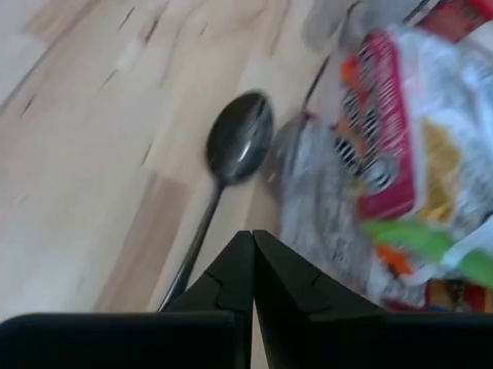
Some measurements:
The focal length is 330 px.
I'm trying to aim at the packets located at (428,154) — tell me the sideways and up/down shift.

Right by 58 millimeters, up by 28 millimeters

Moving forward 300 millimeters along where it's aimed, does the hand stay short of the spoon located at (238,138)? True or false?

False

How much farther forward along the tool axis is the packets located at (428,154) than the fingertips?

12 millimeters

Where does the spoon located at (238,138) sit laterally compared with the fingertips?

Left by 1 millimeter

